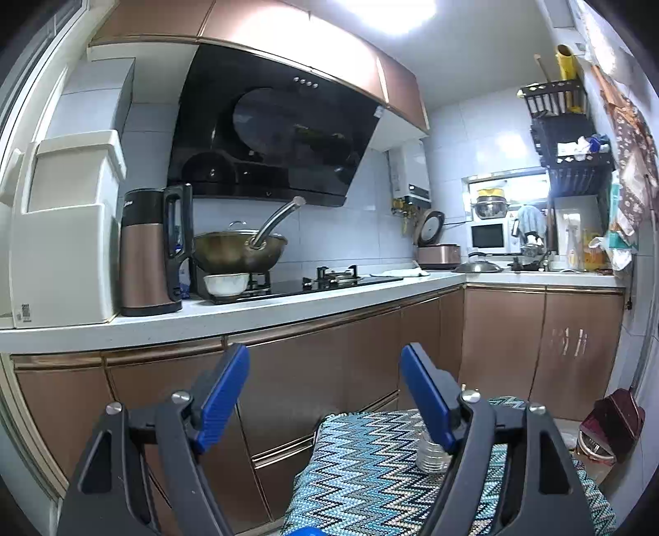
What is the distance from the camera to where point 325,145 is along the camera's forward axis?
0.980 meters

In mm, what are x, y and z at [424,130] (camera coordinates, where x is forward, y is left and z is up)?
(1246, -588, 881)

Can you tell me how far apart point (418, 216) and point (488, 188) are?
1.998 ft

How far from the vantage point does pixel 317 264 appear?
1.306 metres

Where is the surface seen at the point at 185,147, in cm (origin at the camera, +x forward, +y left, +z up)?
(70.5, 49.5, 45.9)

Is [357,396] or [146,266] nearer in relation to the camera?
[146,266]

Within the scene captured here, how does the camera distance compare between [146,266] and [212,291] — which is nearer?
[146,266]

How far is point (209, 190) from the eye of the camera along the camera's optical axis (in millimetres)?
886

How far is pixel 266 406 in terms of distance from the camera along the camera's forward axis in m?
0.520

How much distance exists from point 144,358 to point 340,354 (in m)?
0.475

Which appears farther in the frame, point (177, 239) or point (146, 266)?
point (177, 239)

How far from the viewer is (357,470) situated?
0.411 meters

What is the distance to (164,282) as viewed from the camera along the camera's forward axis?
1.422ft

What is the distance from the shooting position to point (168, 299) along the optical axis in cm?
43.9

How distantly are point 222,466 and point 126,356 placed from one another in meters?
0.344

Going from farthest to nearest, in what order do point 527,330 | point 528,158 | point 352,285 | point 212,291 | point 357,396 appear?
point 528,158, point 527,330, point 352,285, point 357,396, point 212,291

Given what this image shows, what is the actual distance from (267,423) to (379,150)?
5.616ft

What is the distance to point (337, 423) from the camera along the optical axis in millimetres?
595

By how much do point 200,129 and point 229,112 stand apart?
4.56 inches

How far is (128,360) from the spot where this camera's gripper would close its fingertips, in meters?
0.432

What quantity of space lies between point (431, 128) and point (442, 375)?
225.3 centimetres

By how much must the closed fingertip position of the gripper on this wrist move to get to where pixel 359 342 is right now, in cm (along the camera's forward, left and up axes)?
(56.4, -9.5, -14.7)

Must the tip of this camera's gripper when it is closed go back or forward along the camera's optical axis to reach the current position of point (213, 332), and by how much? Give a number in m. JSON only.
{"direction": "forward", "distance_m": 0.312}

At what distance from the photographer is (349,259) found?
1.440 meters

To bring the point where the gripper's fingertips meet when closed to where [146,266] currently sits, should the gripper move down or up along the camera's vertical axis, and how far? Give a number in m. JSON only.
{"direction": "up", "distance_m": 0.057}

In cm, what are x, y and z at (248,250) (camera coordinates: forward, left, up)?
(65.4, 21.0, 7.2)

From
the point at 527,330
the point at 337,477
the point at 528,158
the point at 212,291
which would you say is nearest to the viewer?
the point at 337,477
